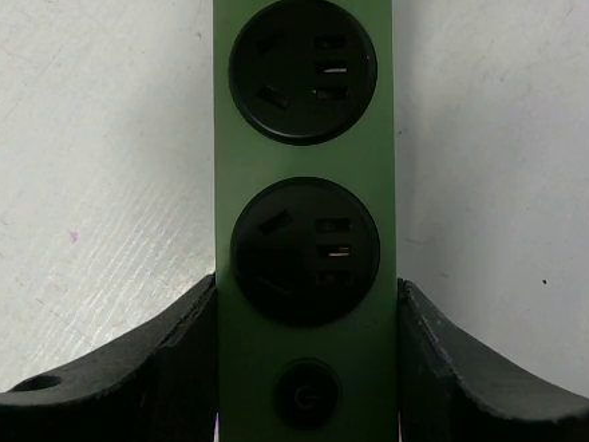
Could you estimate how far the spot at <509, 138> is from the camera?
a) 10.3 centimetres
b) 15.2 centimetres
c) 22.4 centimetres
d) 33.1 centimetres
b
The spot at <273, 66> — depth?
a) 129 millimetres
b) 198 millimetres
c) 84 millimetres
a
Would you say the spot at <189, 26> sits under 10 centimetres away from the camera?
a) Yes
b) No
b
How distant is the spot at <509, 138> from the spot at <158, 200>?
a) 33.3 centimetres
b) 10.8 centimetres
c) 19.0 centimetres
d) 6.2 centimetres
b
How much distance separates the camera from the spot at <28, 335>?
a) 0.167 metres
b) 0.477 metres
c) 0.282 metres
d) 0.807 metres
a
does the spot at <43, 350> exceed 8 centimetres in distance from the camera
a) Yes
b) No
a
